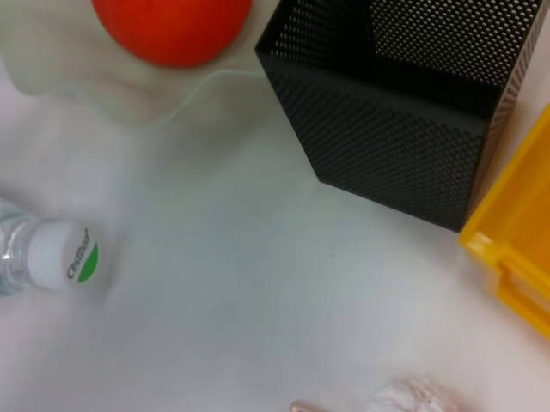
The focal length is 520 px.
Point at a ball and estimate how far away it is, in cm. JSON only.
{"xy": [174, 33], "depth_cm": 26.2}
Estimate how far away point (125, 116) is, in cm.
29.1
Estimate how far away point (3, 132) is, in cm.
31.5
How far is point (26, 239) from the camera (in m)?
0.235
